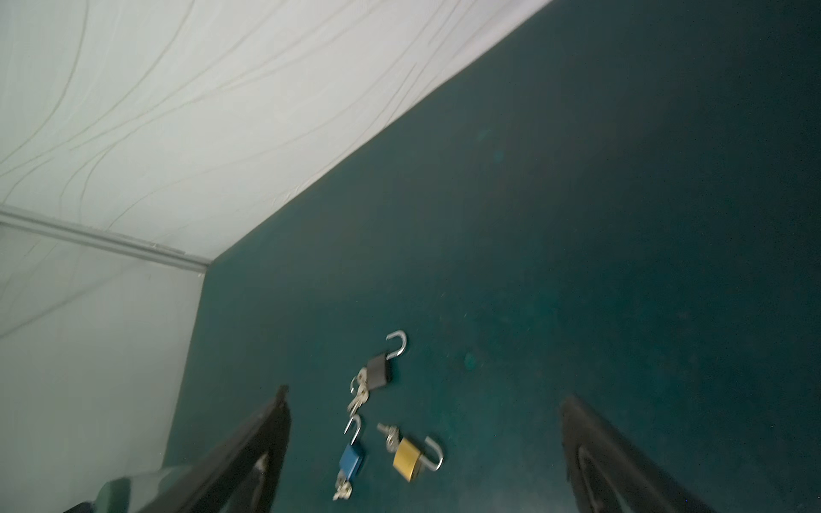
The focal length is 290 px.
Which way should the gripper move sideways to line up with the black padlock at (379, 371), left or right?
left
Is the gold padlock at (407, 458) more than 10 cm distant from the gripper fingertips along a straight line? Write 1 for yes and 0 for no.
1
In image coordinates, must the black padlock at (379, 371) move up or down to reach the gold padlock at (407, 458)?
down
